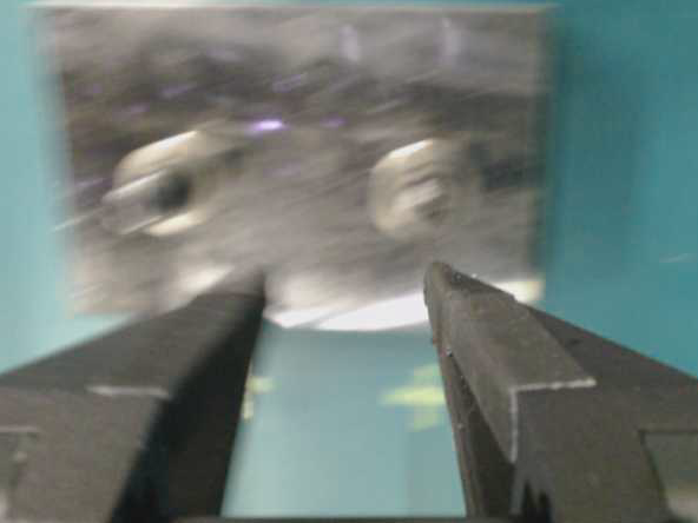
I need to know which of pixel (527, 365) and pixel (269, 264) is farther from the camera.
pixel (269, 264)
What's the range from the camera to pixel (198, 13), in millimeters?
224 mm
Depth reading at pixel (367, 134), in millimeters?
230 mm
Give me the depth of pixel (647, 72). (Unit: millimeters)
243 mm
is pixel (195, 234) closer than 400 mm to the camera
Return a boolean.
true
